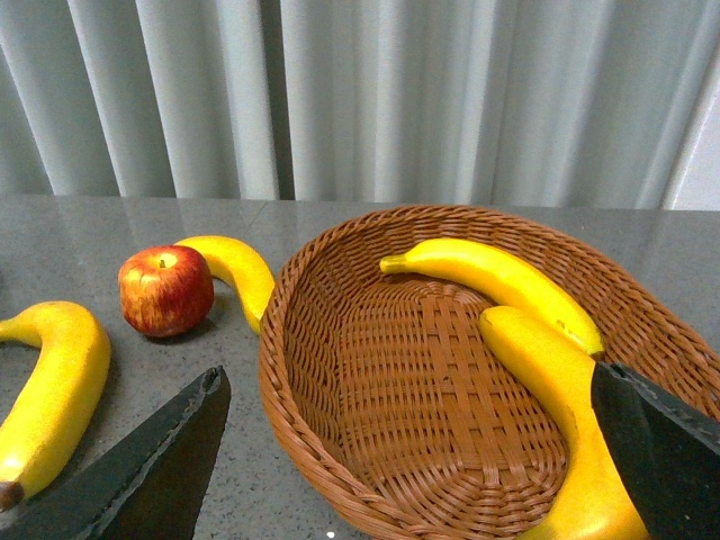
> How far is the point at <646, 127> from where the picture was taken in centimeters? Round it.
59 centimeters
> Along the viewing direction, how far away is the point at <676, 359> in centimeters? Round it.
26 centimeters
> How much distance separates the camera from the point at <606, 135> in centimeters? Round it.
60 centimeters
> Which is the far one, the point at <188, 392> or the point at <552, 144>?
the point at <552, 144>
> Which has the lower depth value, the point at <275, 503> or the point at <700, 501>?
the point at <700, 501>
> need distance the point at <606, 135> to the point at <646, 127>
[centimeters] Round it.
5 centimeters
